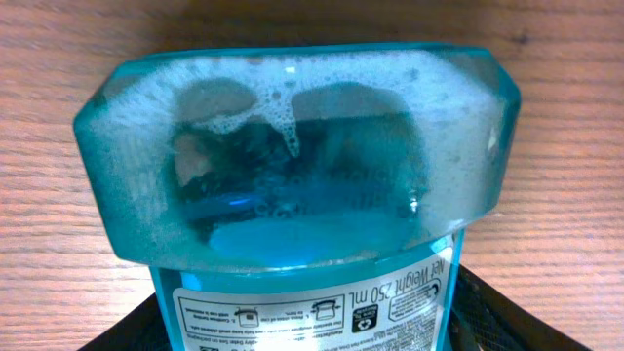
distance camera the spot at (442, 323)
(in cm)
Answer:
Approximately 6.8 centimeters
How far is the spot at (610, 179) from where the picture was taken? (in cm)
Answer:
Approximately 10.0 centimeters
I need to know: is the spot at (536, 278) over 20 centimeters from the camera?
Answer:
Nope
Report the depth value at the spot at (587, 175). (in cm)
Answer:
Approximately 9.8 centimeters
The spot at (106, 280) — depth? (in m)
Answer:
Approximately 0.095 meters
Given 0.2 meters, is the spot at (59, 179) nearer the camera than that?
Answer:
Yep
